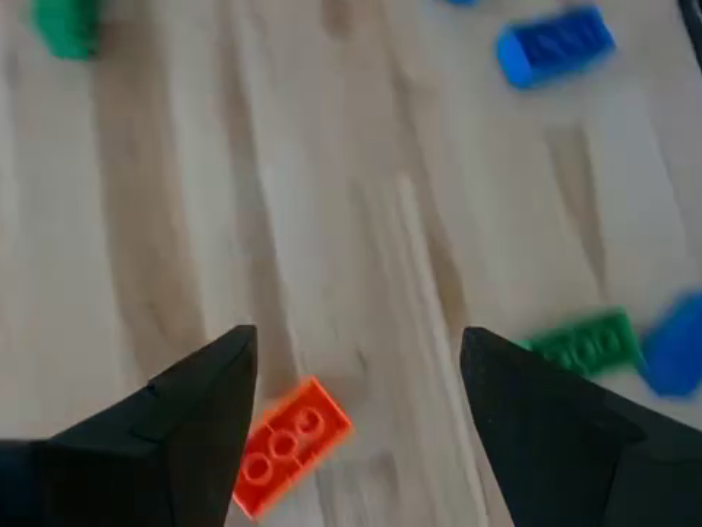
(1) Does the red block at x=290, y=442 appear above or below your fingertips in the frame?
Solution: below
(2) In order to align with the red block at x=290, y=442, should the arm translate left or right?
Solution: left
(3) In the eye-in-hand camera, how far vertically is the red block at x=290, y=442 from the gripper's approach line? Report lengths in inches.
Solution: 4.1 in down
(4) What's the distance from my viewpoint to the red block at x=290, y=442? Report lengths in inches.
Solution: 9.1 in
